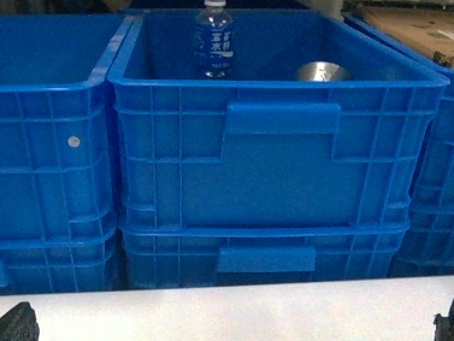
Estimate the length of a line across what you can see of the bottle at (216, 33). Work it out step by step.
Physical span ≈ 5.7 cm
Edges: (194, 33), (233, 33)
Apparent span = 233 - 194 = 39 px
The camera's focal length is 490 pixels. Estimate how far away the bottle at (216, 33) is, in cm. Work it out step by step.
Distance = focal length × physical span / apparent span = 490 × 5.7 / 39 = 71.6 cm
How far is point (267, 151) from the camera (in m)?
0.47
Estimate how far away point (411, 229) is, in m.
0.57
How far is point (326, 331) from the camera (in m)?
0.46
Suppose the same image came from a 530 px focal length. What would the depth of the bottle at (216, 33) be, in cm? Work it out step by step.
Distance = focal length × physical span / apparent span = 530 × 5.7 / 39 = 77.5 cm
